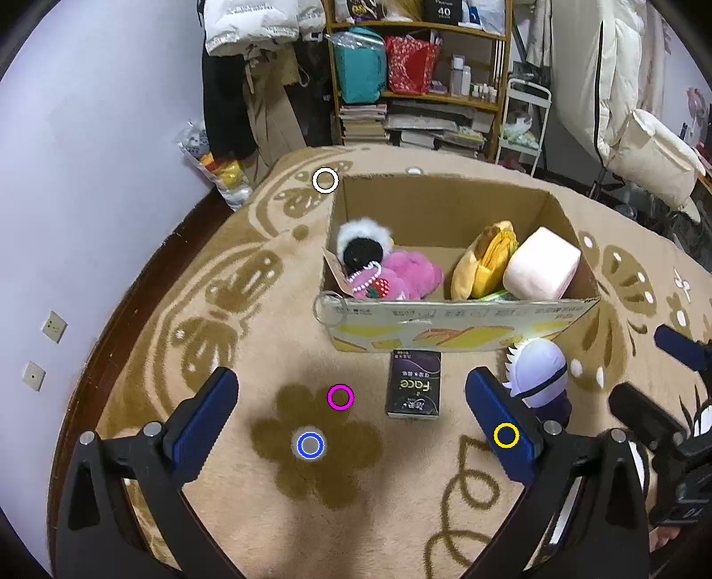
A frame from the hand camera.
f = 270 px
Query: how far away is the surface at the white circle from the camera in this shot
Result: 49.0 centimetres
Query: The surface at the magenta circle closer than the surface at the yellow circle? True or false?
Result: false
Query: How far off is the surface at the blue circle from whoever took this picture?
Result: 22.1 centimetres
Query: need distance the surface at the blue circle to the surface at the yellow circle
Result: 19.8 centimetres
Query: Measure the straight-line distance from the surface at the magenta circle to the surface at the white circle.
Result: 39.3 centimetres
